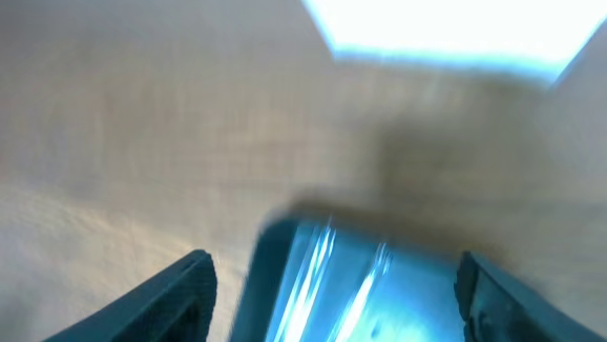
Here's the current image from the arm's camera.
Q: lateral offset of the white rack at pixel <461, 12> from the end effector's fingertips. Answer in mm. Leave out the unit. Count right as positive. 71
How far is the white rack at pixel <461, 12> from me, looking through this camera? Answer in mm. Leave out the unit. 225
how far to the black tray at pixel <254, 288> from the fingertips
Answer in mm. Leave out the unit. 178
